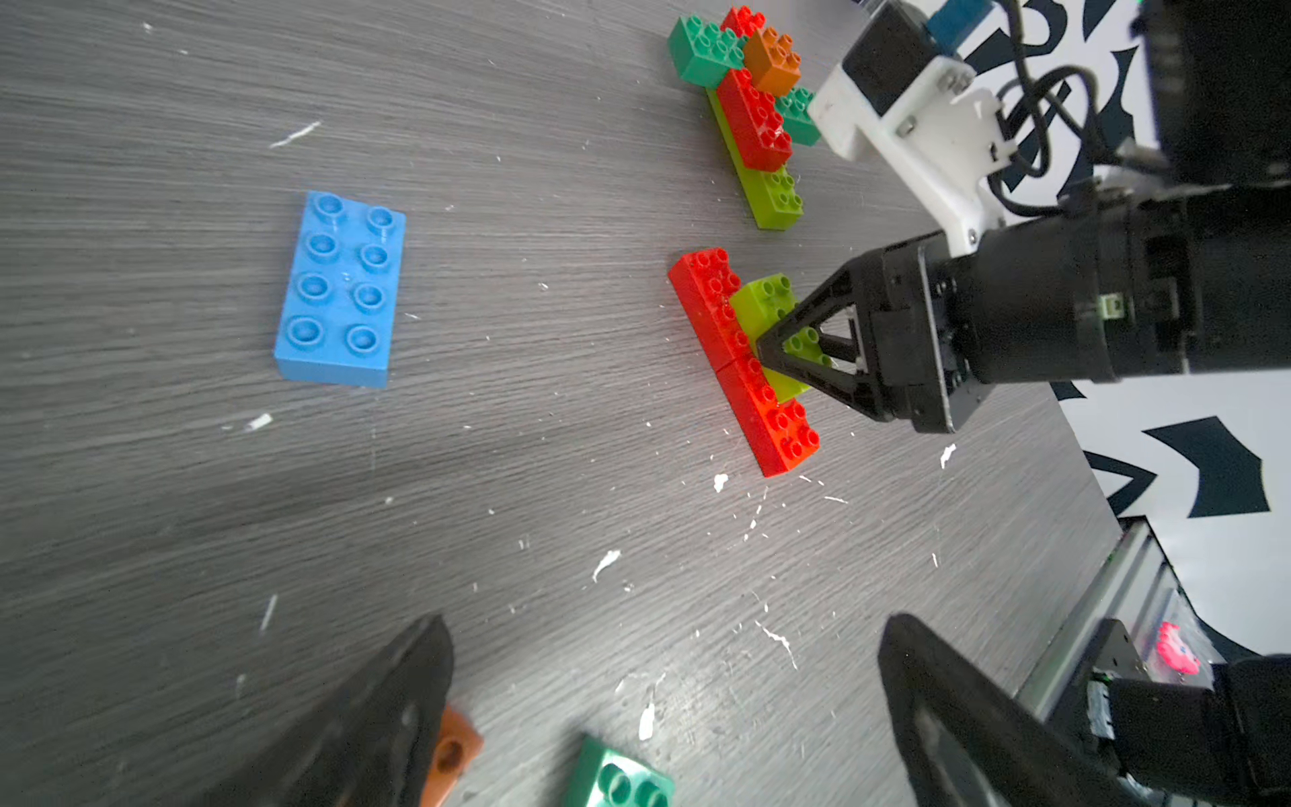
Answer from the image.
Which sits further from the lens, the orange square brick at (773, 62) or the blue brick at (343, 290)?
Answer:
the orange square brick
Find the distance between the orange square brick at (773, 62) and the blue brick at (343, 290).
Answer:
30.3cm
